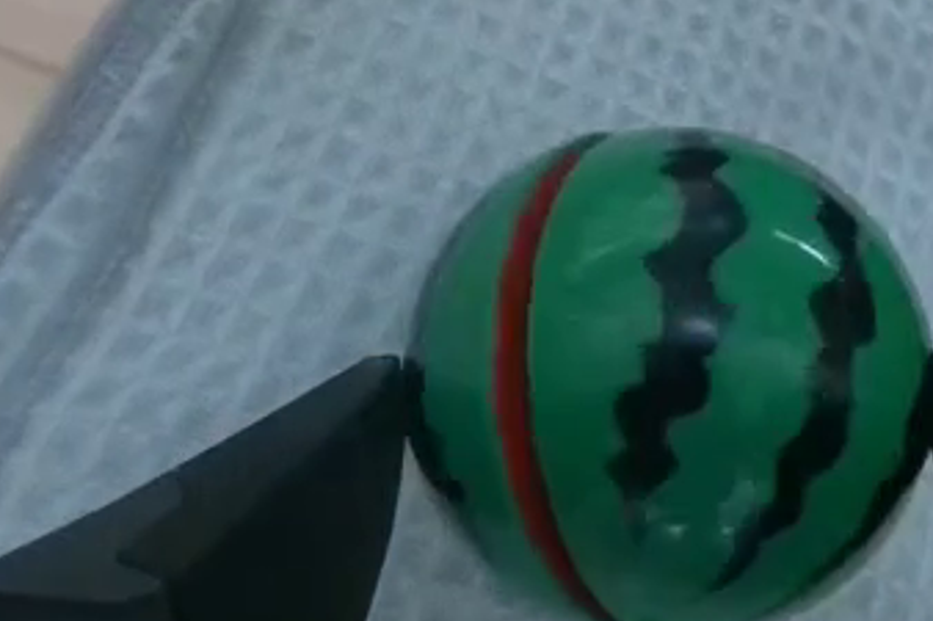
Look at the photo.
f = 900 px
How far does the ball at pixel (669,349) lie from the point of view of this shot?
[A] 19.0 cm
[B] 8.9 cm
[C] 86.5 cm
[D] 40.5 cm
B
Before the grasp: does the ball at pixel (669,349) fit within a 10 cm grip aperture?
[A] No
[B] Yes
B
